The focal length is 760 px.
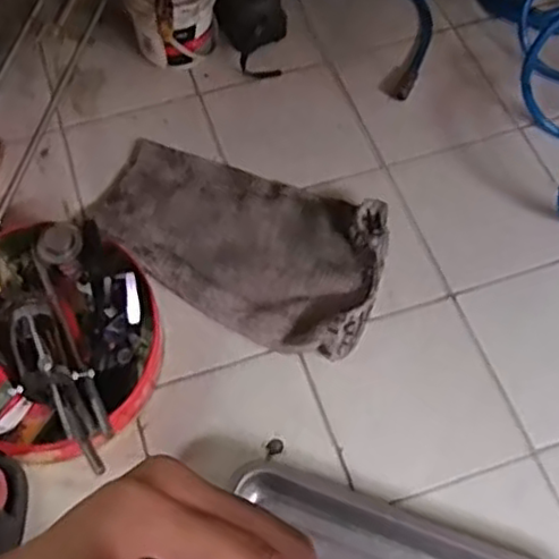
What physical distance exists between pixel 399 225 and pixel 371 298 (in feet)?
0.40

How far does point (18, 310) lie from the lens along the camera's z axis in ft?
2.55

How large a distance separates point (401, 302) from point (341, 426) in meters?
0.17

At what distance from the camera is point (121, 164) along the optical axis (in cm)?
100.9

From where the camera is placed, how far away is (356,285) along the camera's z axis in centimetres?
91.1

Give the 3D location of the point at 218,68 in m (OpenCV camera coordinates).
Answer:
(-0.089, -0.306, 1.082)

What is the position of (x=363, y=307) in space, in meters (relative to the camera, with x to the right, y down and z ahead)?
(0.097, 0.032, 0.895)

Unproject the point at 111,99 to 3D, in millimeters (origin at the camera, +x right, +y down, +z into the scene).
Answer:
(-237, -255, 1048)

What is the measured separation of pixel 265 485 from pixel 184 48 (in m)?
0.59

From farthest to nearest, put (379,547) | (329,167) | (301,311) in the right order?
(329,167) → (301,311) → (379,547)

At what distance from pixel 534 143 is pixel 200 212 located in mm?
461

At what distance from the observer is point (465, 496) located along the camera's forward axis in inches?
31.69

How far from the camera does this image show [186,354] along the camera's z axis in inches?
34.62

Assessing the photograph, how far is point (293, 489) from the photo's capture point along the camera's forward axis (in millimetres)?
777

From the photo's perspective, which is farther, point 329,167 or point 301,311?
point 329,167

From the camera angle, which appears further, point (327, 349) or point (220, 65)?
point (220, 65)

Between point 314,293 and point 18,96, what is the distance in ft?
1.61

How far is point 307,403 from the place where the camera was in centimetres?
86.8

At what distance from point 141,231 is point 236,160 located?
17.7 centimetres

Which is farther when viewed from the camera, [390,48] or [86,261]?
[390,48]

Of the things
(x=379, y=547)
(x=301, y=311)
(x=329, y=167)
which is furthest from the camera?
(x=329, y=167)

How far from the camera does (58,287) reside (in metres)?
0.88

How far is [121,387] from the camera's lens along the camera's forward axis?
0.81 meters
